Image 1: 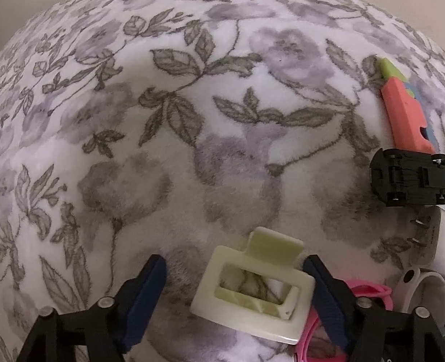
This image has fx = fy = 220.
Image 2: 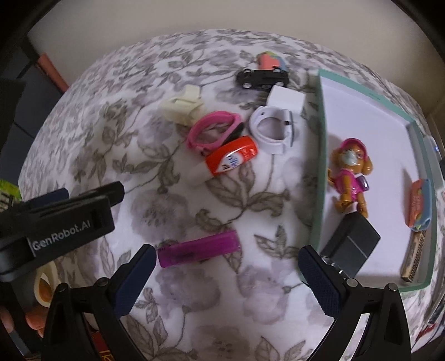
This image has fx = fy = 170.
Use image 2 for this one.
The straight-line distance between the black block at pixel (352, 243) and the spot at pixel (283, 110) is 150 mm.
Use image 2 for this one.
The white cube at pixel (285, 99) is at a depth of 170 mm.
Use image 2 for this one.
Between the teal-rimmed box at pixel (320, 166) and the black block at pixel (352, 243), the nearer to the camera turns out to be the black block.
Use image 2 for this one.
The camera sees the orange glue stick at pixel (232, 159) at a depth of 161 mm.
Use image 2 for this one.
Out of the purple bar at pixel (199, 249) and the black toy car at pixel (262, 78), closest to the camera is the purple bar.
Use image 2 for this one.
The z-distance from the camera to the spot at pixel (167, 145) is 198 mm.
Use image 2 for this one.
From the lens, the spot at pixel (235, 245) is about 149 mm away.
